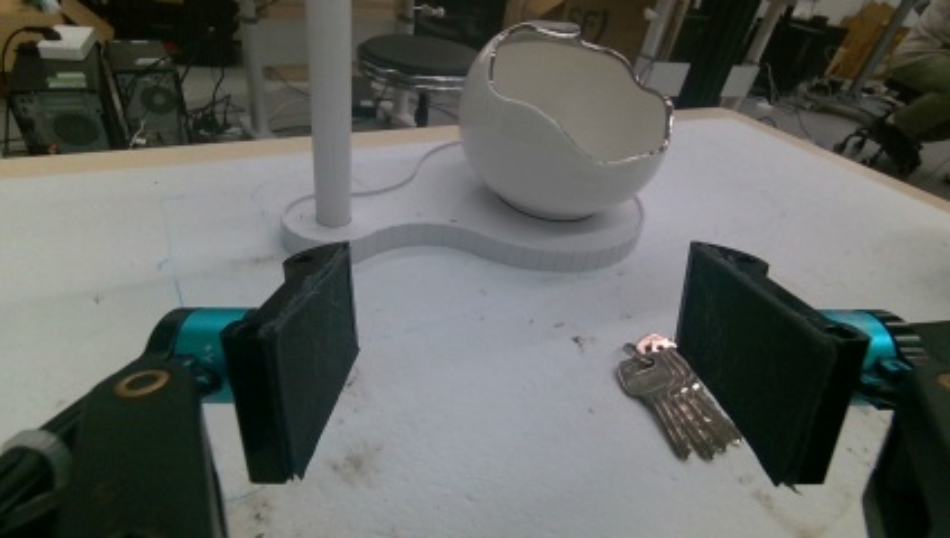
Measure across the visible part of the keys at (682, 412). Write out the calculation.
Real size ≈ 6.2 cm
Endpoints: (634, 346), (713, 455)
Apparent size = √((713 − 634)² + (455 − 346)²) = 135 px
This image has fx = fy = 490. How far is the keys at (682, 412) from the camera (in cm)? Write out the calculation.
Distance = focal length × real size / apparent size = 490 × 6.2 / 135 = 22.5 cm
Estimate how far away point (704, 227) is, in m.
0.377
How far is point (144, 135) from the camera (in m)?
1.349
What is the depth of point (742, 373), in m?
0.085
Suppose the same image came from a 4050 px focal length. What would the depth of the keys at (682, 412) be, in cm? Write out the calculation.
Distance = focal length × real size / apparent size = 4050 × 6.2 / 135 = 186.0 cm
